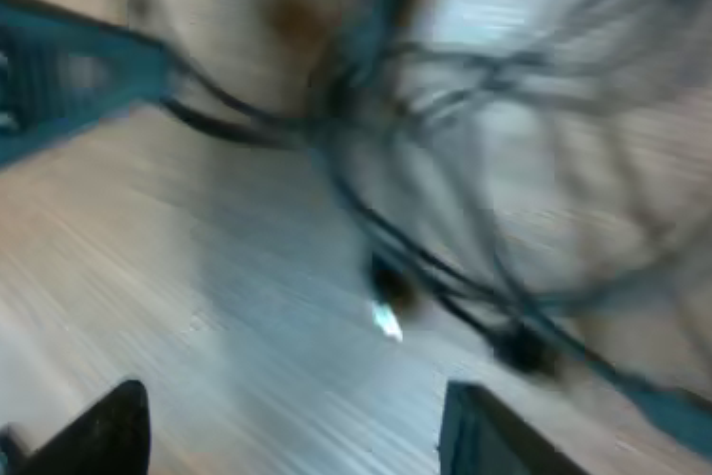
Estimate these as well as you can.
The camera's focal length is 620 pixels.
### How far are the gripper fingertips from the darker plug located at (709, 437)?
approx. 137 mm

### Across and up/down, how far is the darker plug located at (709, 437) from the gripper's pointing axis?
111 mm right, 62 mm down

